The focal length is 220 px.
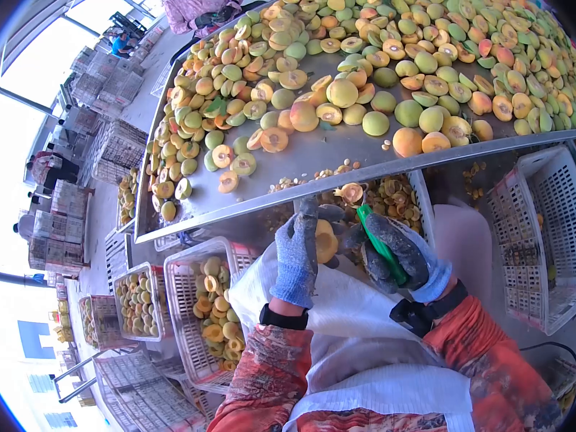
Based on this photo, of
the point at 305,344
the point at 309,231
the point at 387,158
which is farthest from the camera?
the point at 387,158

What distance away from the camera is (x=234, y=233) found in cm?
94.1

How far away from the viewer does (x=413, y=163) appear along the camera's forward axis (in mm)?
339

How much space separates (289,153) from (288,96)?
170mm

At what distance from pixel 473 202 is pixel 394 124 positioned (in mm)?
530

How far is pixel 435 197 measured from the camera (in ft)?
2.156

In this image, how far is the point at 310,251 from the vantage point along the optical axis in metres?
0.260

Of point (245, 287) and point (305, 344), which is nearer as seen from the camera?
point (305, 344)

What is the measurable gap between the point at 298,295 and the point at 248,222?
2.338ft

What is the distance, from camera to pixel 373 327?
1.013 ft

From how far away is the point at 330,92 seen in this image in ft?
1.330

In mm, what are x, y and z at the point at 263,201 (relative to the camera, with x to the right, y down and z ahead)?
(-50, -31, 455)

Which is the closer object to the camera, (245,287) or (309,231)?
(309,231)

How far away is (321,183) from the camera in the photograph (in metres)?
0.396

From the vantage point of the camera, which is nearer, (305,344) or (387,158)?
(305,344)

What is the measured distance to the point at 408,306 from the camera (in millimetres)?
256

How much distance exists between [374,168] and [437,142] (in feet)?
0.471

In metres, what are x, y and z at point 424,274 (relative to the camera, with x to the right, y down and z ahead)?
(0.164, 0.069, 0.222)

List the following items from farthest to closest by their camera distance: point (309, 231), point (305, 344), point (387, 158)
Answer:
1. point (387, 158)
2. point (305, 344)
3. point (309, 231)

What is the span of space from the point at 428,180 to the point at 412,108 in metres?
0.402

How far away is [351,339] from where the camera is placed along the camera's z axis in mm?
362

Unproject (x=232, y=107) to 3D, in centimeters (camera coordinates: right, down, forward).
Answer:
(-16.7, -32.5, 59.3)

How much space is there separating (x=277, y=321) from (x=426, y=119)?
1.441 ft
